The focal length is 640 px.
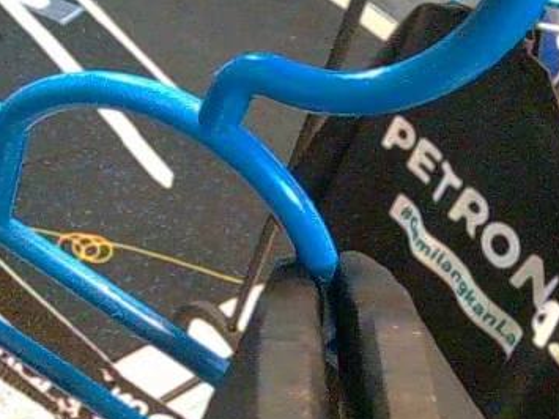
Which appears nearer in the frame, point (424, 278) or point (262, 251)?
point (424, 278)

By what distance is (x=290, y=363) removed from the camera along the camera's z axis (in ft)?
0.234

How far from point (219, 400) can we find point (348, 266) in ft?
0.098

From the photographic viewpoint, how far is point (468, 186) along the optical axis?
52.4 cm

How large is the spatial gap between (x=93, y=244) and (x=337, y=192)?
0.611 meters

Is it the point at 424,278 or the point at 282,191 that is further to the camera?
the point at 424,278

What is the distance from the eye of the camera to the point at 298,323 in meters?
0.078

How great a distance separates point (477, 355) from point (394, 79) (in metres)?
0.499

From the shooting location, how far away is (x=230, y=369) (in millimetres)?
77

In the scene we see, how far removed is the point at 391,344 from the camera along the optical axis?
2.94 inches

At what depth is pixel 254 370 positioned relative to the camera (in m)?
0.071

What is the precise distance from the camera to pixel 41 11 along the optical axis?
151.6 centimetres

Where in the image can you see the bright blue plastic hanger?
(162,106)

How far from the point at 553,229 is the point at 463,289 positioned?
0.324 feet

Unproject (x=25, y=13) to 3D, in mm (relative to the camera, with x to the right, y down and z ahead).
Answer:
(-594, -458, 1489)

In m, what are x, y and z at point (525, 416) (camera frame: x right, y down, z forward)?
(0.190, 0.161, 0.498)

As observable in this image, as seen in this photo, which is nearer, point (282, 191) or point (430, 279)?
point (282, 191)

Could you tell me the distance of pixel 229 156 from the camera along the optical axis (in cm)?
8.7
